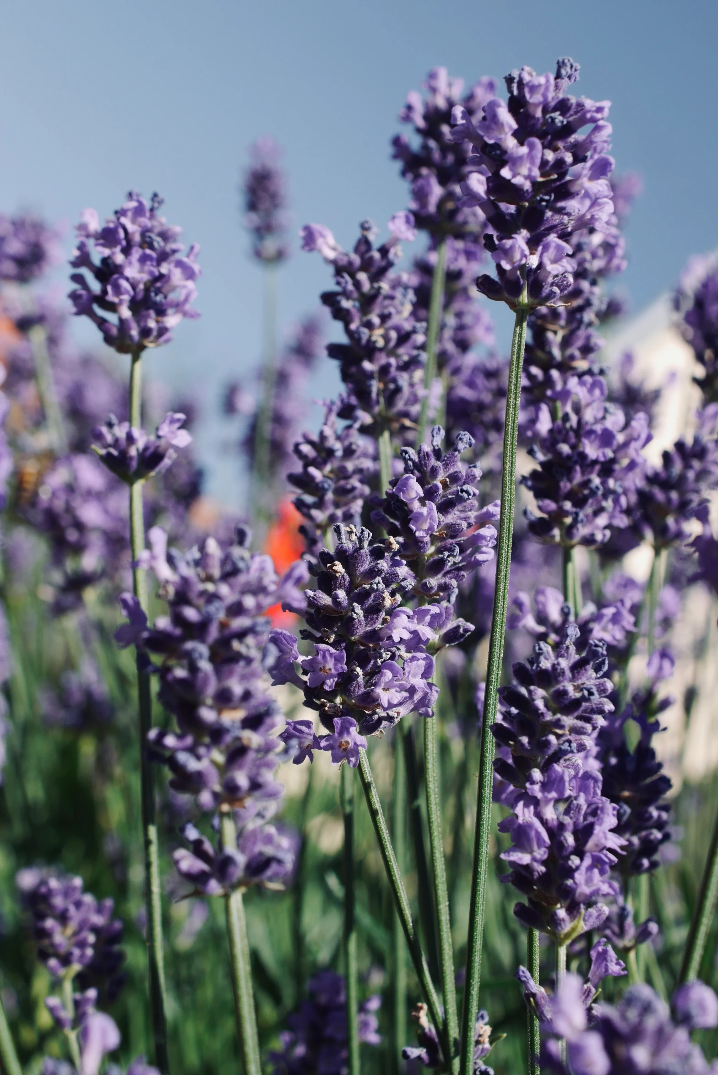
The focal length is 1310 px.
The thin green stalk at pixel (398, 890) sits 21.0 cm from the camera.
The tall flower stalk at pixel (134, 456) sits 25.1 cm from the camera.
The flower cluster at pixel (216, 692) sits 20.0 cm from the camera.
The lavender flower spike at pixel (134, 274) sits 25.7 cm from the camera.
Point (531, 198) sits 22.8 cm from the camera.
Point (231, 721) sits 20.1 cm from the camera.
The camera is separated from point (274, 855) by 20.7 cm.
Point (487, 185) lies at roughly 22.8 cm from the camera.
